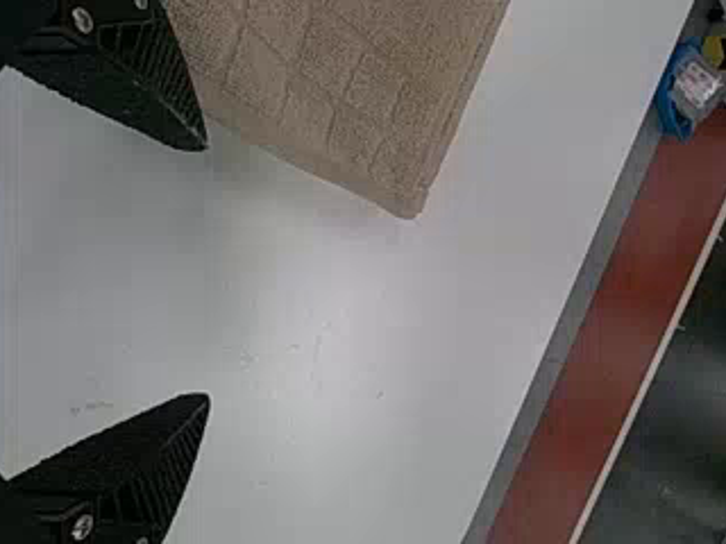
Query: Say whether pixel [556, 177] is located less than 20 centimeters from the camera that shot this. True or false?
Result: False.
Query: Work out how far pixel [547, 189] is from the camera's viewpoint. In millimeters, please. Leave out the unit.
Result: 342
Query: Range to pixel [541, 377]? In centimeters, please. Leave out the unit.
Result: 194.2
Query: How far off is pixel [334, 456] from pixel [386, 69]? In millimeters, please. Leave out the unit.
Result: 229
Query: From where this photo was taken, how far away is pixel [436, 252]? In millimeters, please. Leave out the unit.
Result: 304
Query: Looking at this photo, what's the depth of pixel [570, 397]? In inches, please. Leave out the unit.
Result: 83.7
